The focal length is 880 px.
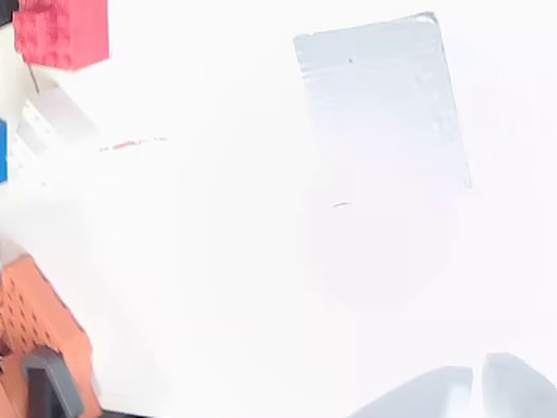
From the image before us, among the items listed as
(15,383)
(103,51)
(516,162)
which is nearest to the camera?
(516,162)

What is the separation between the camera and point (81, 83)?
1.100 ft

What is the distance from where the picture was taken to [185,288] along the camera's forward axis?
1.122ft

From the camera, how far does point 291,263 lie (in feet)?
1.00

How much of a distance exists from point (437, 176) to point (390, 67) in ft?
0.12

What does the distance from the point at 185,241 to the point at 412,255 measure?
98 millimetres

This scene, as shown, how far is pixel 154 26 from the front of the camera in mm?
302

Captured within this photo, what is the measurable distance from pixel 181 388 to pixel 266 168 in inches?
4.90

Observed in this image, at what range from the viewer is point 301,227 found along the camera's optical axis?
0.972 feet

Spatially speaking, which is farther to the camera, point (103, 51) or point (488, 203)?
point (103, 51)

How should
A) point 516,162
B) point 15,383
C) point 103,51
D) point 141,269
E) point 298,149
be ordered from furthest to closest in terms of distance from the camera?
1. point 15,383
2. point 141,269
3. point 103,51
4. point 298,149
5. point 516,162

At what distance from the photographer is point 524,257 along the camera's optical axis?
0.25 metres

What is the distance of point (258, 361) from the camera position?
0.33 metres

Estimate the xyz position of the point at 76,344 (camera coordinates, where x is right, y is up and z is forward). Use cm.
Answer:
(-9.7, -6.3, 39.1)

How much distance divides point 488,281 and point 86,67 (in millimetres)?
177

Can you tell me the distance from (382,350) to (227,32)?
12.0 cm

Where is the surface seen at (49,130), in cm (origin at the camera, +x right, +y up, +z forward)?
(-9.1, 3.0, 32.6)

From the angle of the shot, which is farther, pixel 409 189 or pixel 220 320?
pixel 220 320

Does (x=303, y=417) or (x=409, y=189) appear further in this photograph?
(x=303, y=417)

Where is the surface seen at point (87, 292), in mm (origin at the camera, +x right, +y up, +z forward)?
(-89, -38, 385)

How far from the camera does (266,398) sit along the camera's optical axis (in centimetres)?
33.9

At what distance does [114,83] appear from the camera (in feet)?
1.06

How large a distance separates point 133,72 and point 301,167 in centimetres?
7.9
